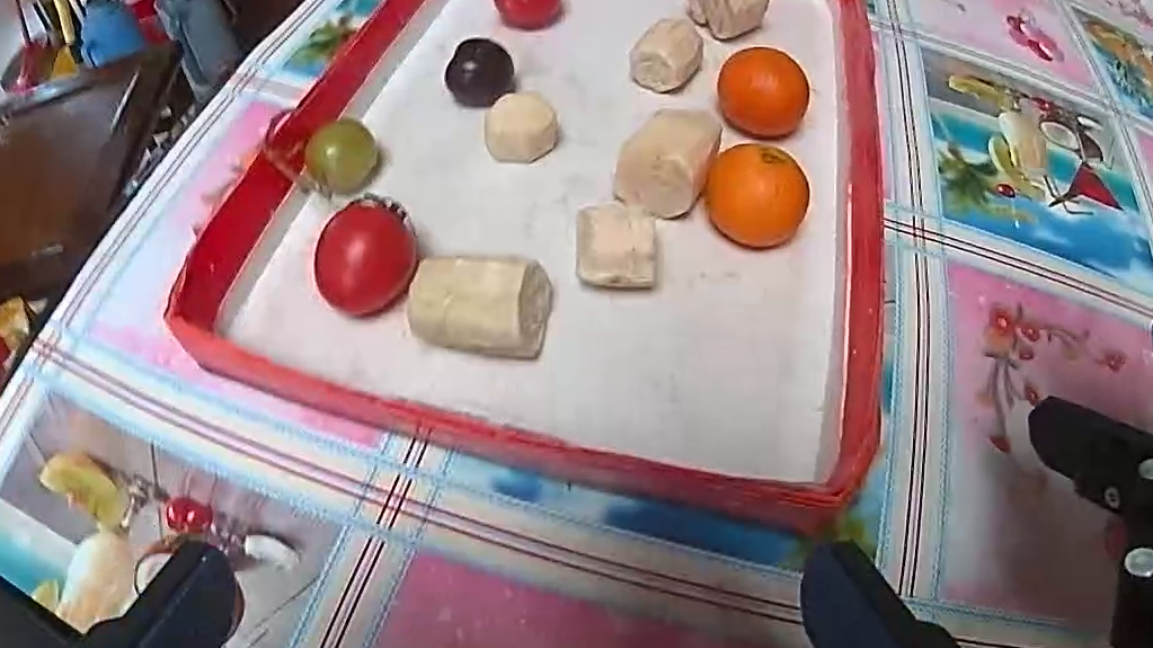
Quick check: width of the red tomato at x=365, y=255?
(A) 237 mm (B) 122 mm (C) 63 mm (D) 33 mm

D

Q: distance between the red-rimmed white tray at x=728, y=387 and the red tomato at x=365, y=255?
(A) 162 mm (B) 111 mm

B

